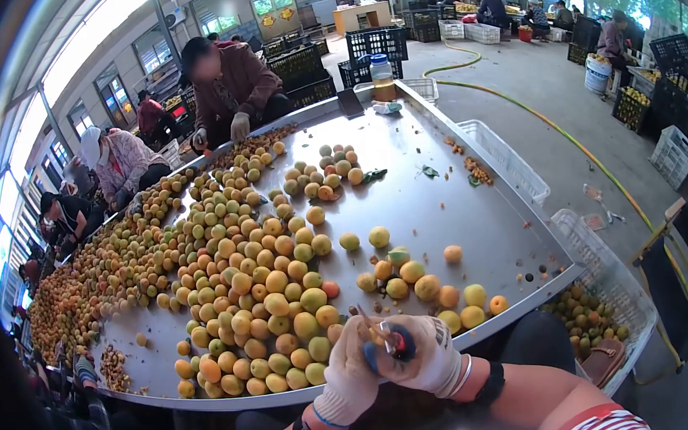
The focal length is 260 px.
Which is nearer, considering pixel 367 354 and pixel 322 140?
pixel 367 354

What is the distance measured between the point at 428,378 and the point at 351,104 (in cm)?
99.3

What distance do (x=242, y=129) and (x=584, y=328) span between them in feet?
4.663

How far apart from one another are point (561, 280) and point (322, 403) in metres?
0.430

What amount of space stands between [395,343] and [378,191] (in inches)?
19.26

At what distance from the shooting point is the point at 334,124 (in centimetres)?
96.8

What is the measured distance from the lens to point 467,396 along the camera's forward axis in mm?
226

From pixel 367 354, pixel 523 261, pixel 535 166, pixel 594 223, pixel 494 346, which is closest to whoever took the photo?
pixel 367 354

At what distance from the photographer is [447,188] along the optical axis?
0.609 metres

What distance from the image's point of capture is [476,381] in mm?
227

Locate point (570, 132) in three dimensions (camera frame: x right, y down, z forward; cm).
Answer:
(127.2, -47.5, 96.4)

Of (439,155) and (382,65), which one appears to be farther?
(382,65)

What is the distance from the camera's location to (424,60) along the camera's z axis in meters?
2.099

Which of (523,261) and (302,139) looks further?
(302,139)

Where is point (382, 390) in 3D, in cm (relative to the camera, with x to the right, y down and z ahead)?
(7.7, 41.9, 50.0)

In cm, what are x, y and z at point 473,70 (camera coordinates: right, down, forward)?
(108.6, -126.4, 174.3)

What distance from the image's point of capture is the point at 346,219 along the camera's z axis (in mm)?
651

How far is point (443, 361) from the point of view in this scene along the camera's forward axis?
0.233 meters

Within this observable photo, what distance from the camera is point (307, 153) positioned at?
87.2cm

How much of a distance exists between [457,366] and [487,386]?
0.050 meters

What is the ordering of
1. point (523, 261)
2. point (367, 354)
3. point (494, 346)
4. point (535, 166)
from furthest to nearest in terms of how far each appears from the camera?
point (535, 166)
point (523, 261)
point (494, 346)
point (367, 354)

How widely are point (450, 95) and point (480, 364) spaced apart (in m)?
1.785

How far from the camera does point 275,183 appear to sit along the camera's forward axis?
81.5 centimetres
